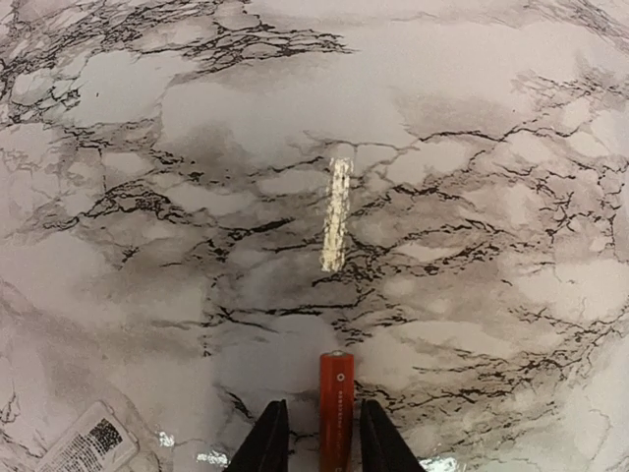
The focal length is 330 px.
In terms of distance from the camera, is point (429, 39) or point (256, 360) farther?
point (429, 39)

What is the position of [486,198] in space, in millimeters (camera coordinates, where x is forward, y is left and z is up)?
(109, -60, 16)

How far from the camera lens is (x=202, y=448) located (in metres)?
0.09

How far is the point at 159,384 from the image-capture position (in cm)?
9.7

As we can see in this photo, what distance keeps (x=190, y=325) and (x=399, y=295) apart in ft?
0.22

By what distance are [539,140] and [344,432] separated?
134 millimetres

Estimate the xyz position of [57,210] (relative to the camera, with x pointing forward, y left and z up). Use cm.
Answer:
(10.5, 10.7, 1.3)

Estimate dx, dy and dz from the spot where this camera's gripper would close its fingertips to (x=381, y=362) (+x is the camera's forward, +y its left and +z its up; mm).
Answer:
(7, -18, 15)

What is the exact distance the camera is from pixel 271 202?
10.7cm

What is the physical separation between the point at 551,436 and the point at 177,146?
184 mm

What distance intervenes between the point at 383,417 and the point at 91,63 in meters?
0.19

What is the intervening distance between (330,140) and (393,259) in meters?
0.05

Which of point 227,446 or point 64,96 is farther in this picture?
point 64,96

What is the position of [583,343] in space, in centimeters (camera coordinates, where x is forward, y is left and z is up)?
(10.1, -10.6, -4.1)

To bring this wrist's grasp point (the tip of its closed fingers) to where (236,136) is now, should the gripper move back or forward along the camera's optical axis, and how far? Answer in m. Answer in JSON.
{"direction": "forward", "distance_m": 0.018}

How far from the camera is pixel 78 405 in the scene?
0.307 feet

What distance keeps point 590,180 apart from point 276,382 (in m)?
0.15

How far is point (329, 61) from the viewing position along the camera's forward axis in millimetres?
117

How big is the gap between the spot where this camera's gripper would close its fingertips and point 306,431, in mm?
10

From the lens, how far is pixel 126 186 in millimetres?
107

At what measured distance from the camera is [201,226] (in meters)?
0.10

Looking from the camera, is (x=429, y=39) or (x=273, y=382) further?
(x=429, y=39)

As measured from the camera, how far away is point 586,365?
0.10m

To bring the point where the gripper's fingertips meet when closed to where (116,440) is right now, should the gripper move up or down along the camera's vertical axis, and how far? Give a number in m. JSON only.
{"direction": "down", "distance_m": 0.020}

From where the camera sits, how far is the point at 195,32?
11.9 cm
